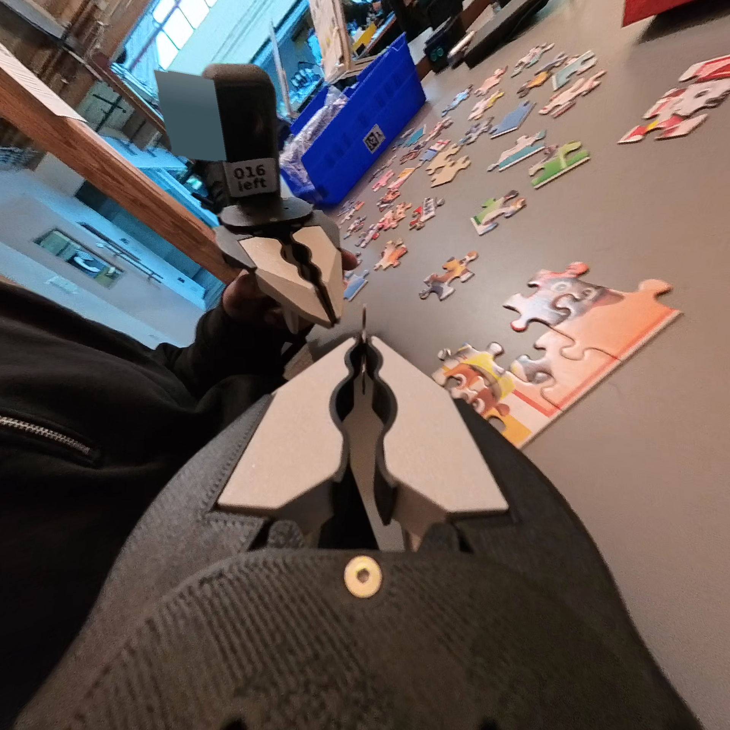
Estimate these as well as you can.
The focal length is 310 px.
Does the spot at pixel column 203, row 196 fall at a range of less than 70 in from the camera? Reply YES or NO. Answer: NO
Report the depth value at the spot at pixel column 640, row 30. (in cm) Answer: 27 cm
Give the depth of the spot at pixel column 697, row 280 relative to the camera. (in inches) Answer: 5 in
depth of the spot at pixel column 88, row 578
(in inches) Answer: 6 in
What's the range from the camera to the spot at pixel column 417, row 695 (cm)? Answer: 4 cm
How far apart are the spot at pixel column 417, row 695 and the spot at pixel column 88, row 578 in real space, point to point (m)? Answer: 0.21 m
